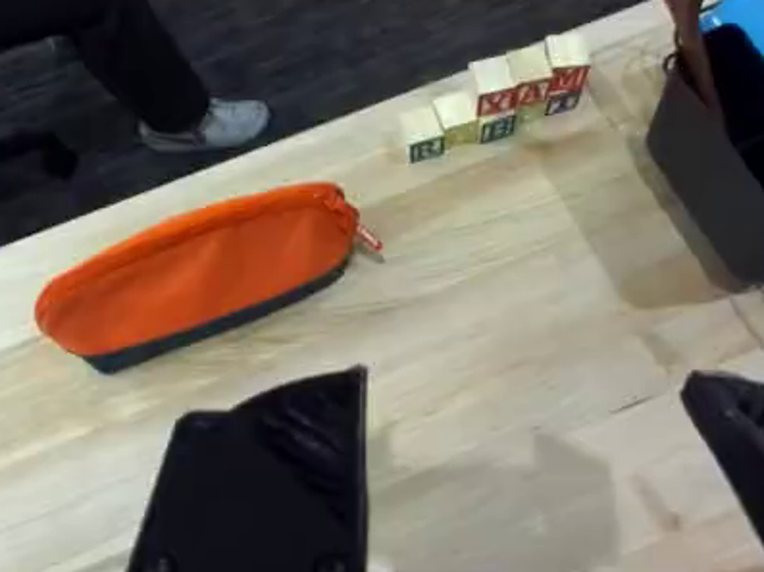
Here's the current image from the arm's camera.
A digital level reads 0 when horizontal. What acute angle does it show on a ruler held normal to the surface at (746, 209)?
approximately 6°
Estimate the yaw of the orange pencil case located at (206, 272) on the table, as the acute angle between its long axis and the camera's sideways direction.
approximately 22°
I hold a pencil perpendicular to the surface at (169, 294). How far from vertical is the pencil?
approximately 53°
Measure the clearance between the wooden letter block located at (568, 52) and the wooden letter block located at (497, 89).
approximately 2.9cm
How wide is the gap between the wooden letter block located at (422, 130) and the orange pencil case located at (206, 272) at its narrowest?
approximately 8.9cm
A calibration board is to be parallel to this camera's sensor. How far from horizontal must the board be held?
approximately 22°
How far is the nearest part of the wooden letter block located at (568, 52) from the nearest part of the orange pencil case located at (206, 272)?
approximately 19.1cm
